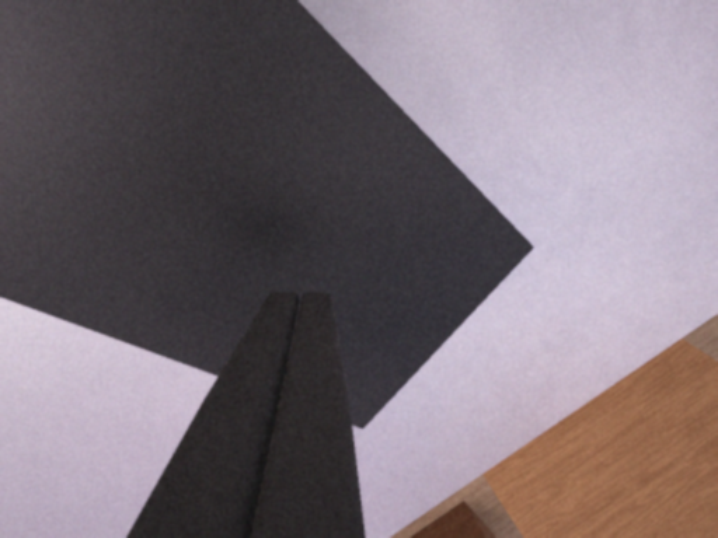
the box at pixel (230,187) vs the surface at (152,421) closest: box at pixel (230,187)
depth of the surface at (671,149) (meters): 0.26
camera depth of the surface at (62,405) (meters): 0.21
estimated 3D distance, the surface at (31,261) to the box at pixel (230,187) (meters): 0.05
